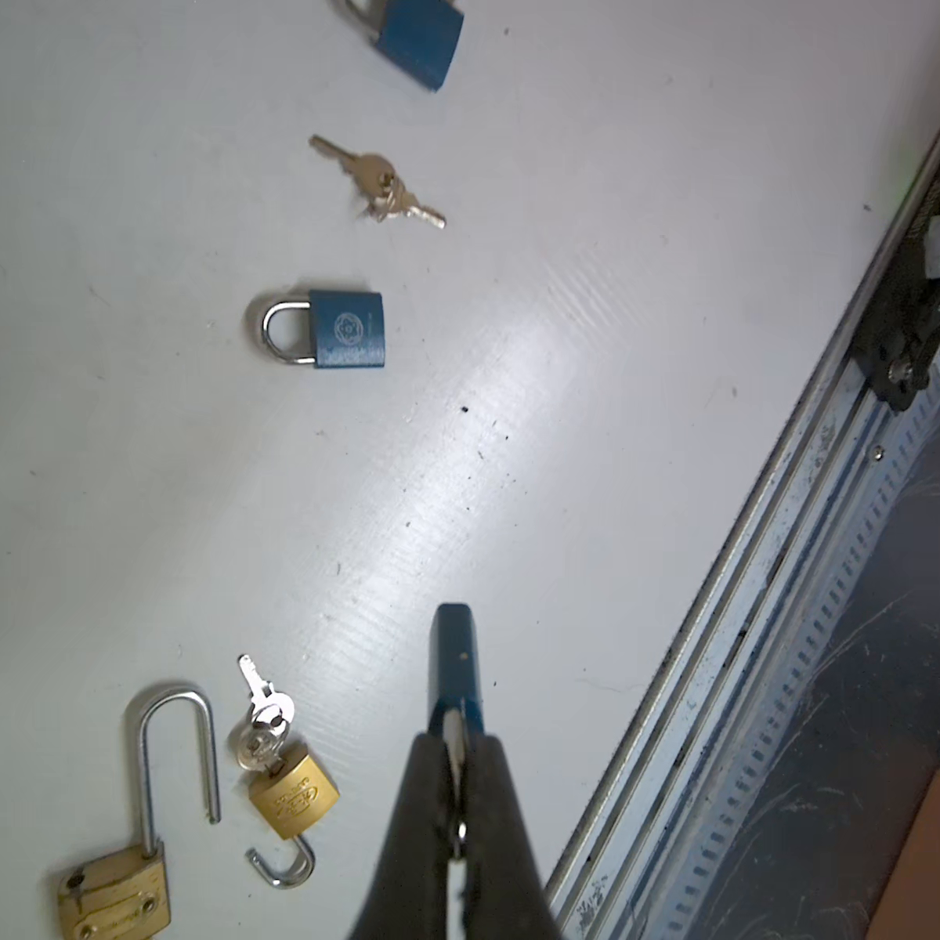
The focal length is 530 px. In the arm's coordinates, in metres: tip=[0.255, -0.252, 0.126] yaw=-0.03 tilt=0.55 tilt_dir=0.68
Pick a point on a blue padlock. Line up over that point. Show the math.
Blue padlock: pixel (345, 311)
Where the gripper would land: (324, 580)
Error right in the image ≈ 0.006 m
Error up in the image ≈ 0.090 m
Image right, in the arm's axes = (cos(yaw), sin(yaw)) = (cos(-0.03), sin(-0.03)) = (1.000, -0.030)
Image up, in the arm's axes = (-sin(yaw), cos(yaw)) = (0.030, 1.000)
Move = error right × image right + error up × image up = 0.006 × (1.000, -0.030) + 0.090 × (0.030, 1.000) = (0.009, 0.090) m
Goal = tip + move = (0.255, -0.252) + (0.009, 0.090) = (0.264, -0.162) m
Distance to move = √(0.009² + 0.090²) = 0.090 m
Lined up before the move (within 0.02 m)? 0.090 ≥ 0.02, so no
